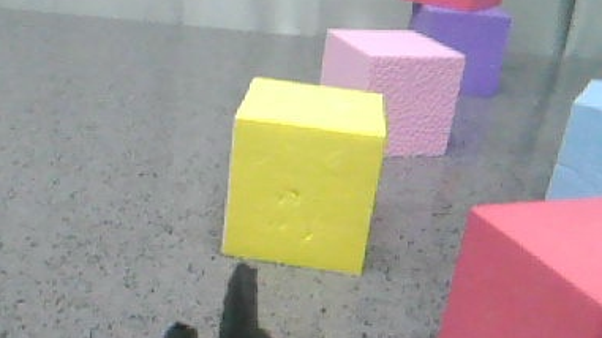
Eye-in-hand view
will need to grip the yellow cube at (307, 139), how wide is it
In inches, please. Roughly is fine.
2
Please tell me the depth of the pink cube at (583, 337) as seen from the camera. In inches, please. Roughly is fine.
8
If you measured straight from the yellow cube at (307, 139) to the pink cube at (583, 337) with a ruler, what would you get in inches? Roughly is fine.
5
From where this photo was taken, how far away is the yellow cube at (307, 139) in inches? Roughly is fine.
12
